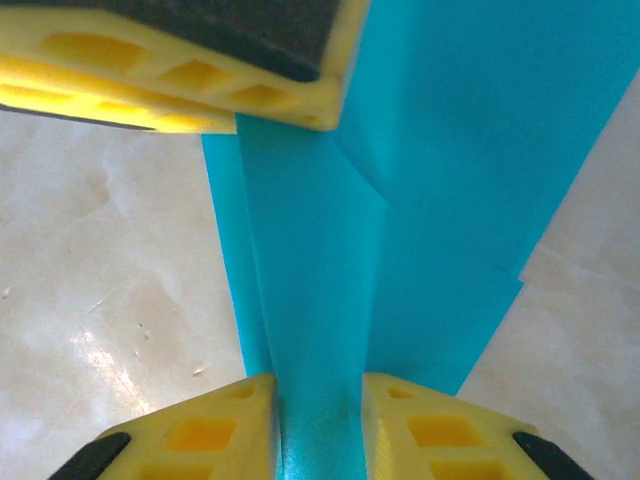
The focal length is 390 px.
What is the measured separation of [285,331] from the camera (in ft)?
0.319

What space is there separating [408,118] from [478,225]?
3.2 cm

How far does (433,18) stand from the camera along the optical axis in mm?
101

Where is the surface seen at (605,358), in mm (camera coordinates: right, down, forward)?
(70, 28, 95)

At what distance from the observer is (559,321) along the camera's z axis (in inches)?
3.81

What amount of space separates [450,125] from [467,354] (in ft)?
0.188

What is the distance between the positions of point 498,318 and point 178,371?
0.082 m

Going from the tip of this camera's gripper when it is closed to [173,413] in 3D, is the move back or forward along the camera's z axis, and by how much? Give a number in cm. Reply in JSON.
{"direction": "back", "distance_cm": 2.2}

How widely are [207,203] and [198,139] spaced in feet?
0.062

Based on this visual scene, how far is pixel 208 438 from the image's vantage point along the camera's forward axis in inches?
2.78

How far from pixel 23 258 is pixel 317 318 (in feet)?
0.274

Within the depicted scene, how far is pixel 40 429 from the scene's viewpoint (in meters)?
0.101

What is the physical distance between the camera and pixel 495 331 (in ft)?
0.320

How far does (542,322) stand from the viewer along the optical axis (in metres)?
0.097

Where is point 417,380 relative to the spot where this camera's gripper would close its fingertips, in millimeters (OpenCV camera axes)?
(23, -2, 1)

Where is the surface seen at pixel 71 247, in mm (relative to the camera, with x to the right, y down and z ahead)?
(-69, 1, 108)

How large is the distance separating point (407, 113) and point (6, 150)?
11.4cm

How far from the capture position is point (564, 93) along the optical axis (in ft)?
0.328

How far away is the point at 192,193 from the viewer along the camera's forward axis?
0.108 meters

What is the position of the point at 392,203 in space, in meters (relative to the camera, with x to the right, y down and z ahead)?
(0.018, -0.010, 0.098)

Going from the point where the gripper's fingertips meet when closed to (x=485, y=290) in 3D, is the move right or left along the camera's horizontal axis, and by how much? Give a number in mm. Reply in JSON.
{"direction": "right", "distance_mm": 40}

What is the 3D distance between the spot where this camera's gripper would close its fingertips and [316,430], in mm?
10
